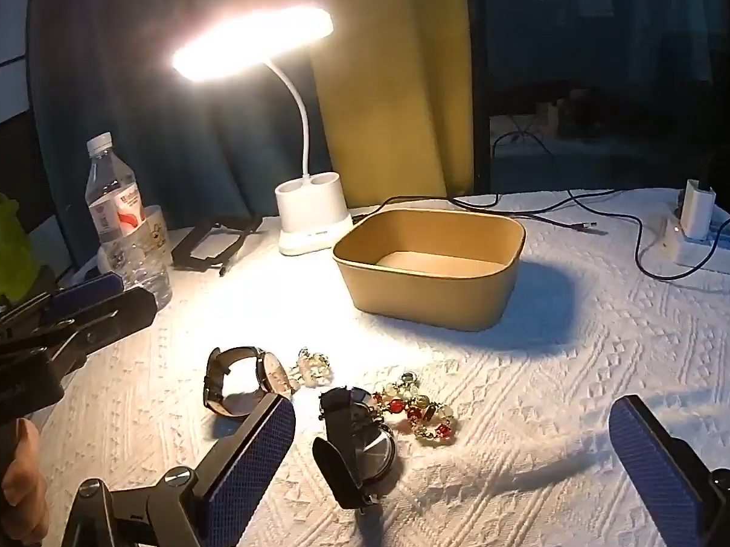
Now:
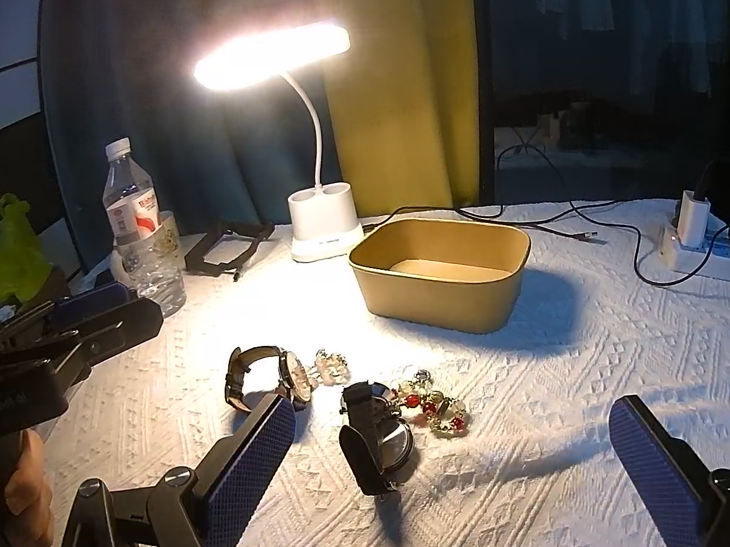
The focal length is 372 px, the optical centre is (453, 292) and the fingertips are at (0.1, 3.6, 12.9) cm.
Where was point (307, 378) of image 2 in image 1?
[287, 379]
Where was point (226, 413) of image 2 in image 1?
[206, 417]
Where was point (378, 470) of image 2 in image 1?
[355, 484]
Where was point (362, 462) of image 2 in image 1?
[338, 474]
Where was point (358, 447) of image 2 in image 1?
[332, 459]
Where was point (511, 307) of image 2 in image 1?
[505, 302]
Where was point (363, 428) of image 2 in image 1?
[340, 437]
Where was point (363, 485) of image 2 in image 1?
[340, 499]
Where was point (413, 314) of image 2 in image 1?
[401, 311]
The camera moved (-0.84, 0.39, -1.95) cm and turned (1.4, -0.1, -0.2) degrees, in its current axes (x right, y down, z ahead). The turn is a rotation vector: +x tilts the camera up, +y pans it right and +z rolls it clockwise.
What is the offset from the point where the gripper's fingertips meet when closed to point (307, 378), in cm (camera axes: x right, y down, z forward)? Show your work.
Match in image 1: (287, 379)
Lens distortion: too large to triangulate
Estimated depth ≈ 27.0 cm
Right of the camera ≈ -11.5 cm
Down from the camera ≈ 6.7 cm
Offset = (right, down, depth) - fingertips = (-11.5, 6.7, 27.0) - (0.1, 3.6, 12.9) = (-11.6, 3.1, 14.1) cm
Would the fingertips close on that exact spot? no
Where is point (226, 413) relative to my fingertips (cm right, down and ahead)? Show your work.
Match in image 1: (206, 417)
Lens distortion: too large to triangulate
Estimated depth ≈ 24.8 cm
Right of the camera ≈ -18.4 cm
Down from the camera ≈ 9.8 cm
Offset = (right, down, depth) - fingertips = (-18.4, 9.8, 24.8) - (0.1, 3.6, 12.9) = (-18.5, 6.2, 11.9) cm
Would the fingertips close on that exact spot? no
